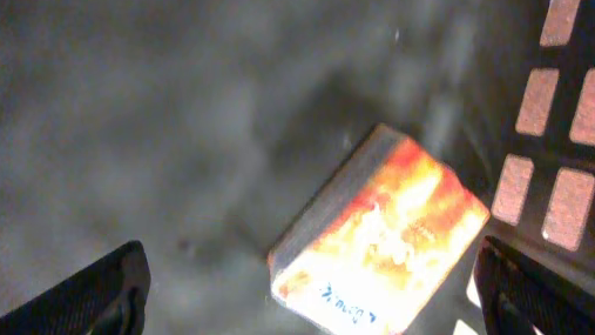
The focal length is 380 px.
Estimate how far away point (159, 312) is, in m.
0.143
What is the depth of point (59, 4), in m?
0.123
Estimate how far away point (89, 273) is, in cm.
7.4
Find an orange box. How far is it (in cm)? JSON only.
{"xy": [390, 232], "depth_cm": 13.8}
